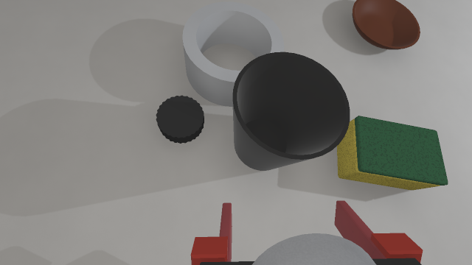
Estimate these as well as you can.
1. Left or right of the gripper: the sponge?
right
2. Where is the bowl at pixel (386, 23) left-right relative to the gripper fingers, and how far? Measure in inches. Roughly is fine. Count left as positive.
-7
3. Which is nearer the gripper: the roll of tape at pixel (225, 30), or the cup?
cup
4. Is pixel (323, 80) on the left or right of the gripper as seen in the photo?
right
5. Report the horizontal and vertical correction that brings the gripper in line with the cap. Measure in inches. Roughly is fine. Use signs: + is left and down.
3, -2
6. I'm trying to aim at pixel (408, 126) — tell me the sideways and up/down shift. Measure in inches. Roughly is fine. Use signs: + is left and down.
-6, -2
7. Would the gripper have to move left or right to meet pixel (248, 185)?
left
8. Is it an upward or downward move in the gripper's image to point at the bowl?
up
